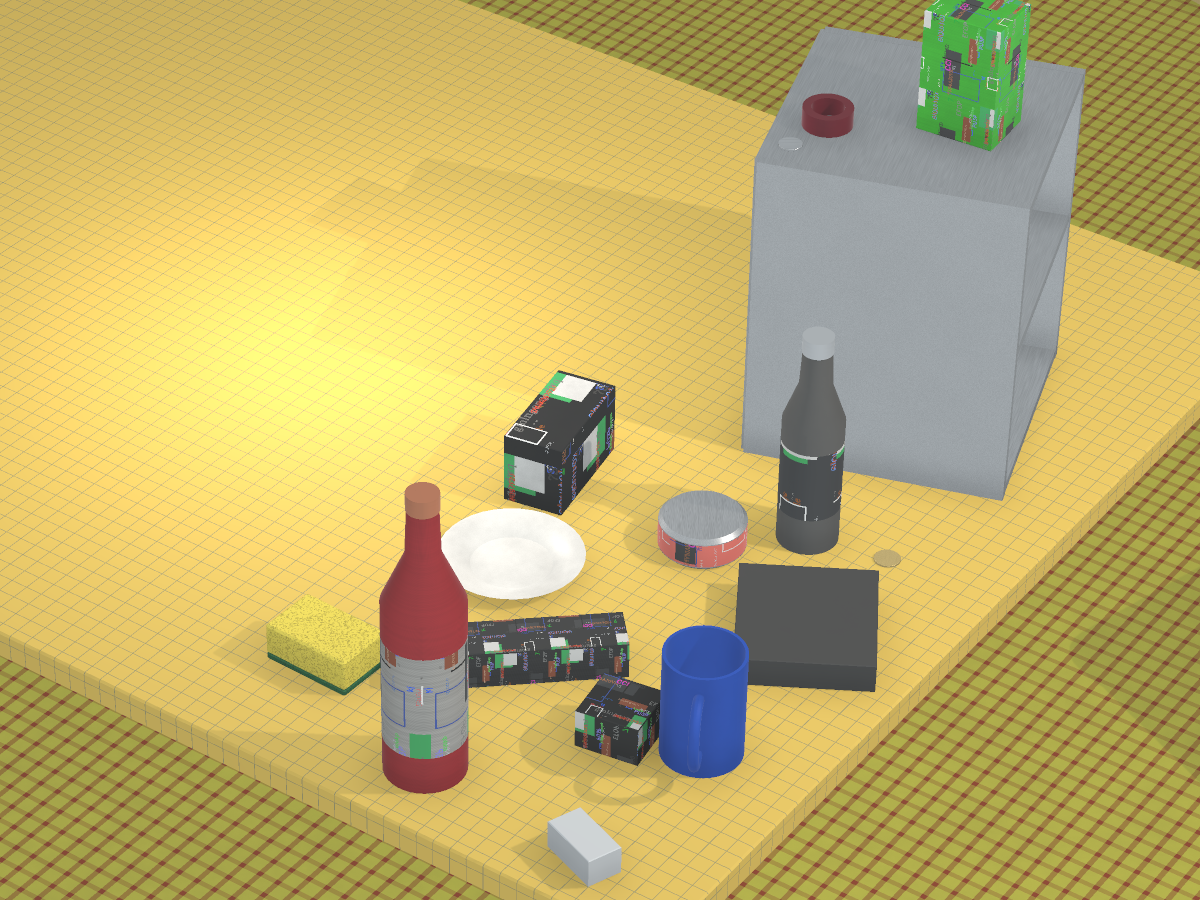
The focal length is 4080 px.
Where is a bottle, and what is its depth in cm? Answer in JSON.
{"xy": [424, 657], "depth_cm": 347.9}
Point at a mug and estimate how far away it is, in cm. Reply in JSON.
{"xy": [703, 701], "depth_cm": 353.1}
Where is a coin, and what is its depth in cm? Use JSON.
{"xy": [790, 144], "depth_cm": 381.4}
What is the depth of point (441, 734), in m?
3.53
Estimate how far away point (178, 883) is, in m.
4.71
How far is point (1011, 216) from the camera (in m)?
3.74
